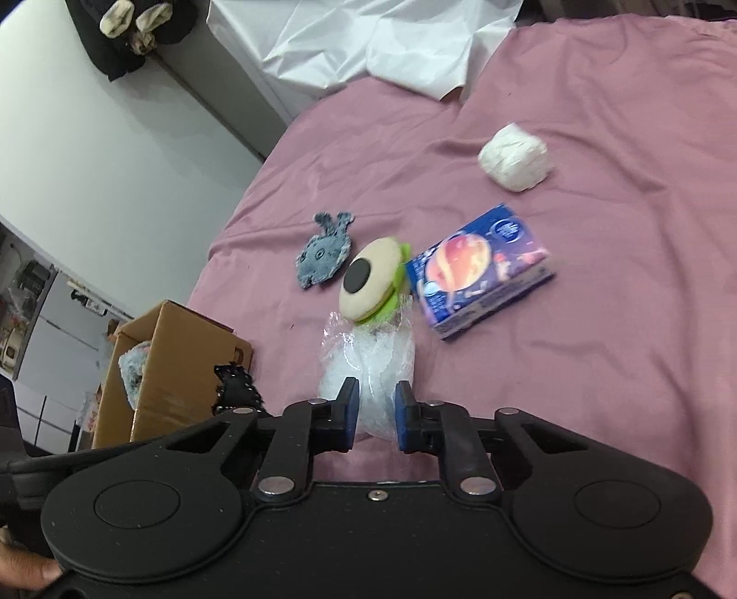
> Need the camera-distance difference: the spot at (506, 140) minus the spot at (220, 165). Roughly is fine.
-1145 millimetres
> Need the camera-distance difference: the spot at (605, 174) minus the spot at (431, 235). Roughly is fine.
-63 millimetres
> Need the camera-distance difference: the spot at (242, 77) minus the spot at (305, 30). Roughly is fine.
562 millimetres
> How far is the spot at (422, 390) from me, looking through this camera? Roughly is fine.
181 millimetres
